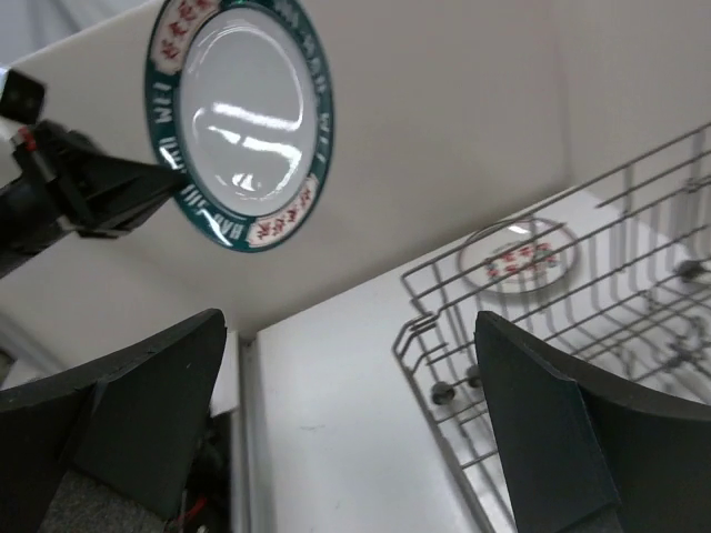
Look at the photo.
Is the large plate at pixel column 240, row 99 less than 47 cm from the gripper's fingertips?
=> Yes.
